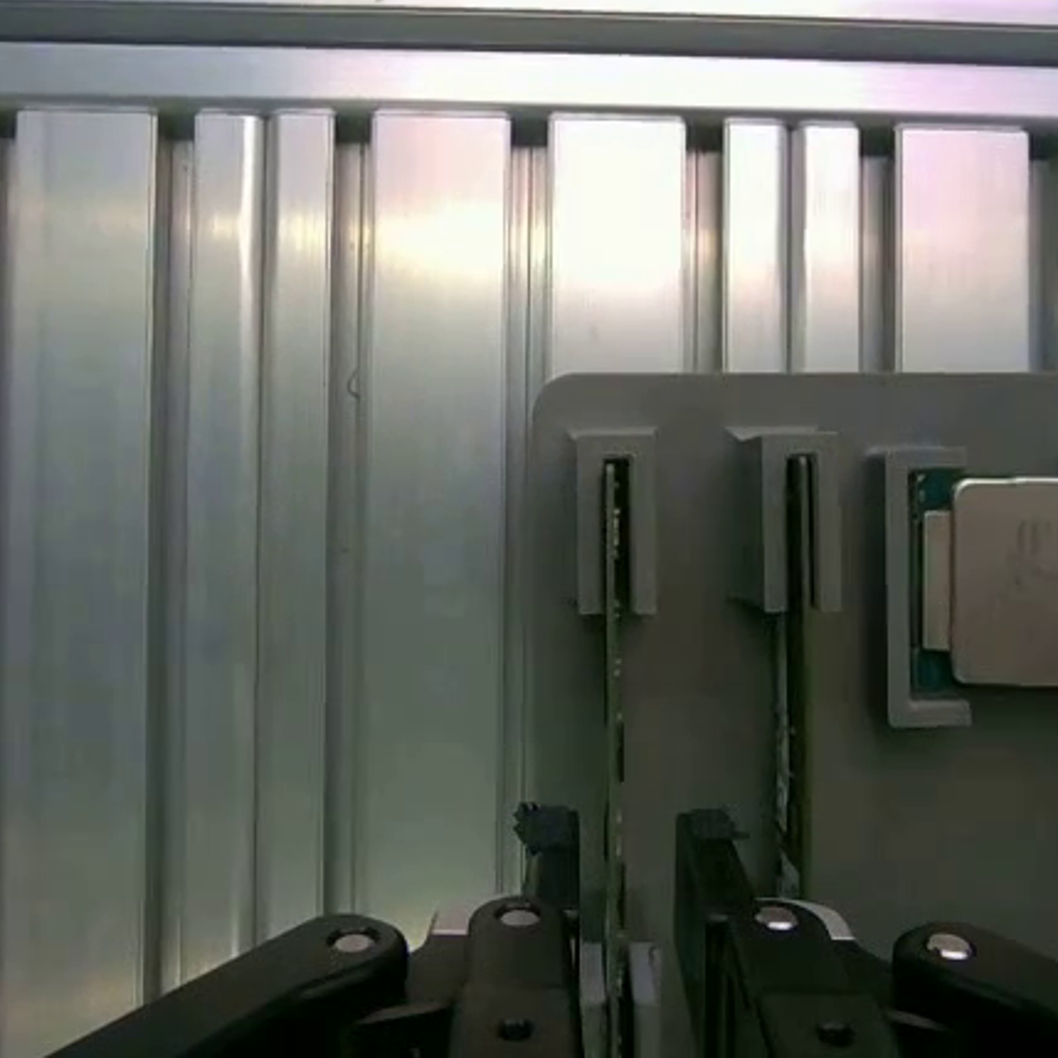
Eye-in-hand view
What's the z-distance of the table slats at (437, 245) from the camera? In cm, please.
Roughly 21.9 centimeters
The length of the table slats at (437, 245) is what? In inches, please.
Roughly 7.0 inches
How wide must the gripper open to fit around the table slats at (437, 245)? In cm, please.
Roughly 3.2 centimeters
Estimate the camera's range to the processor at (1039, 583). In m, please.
Roughly 0.200 meters
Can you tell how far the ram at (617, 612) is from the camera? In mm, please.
Roughly 194 millimeters
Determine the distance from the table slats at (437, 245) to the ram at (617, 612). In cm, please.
Roughly 9.2 centimeters
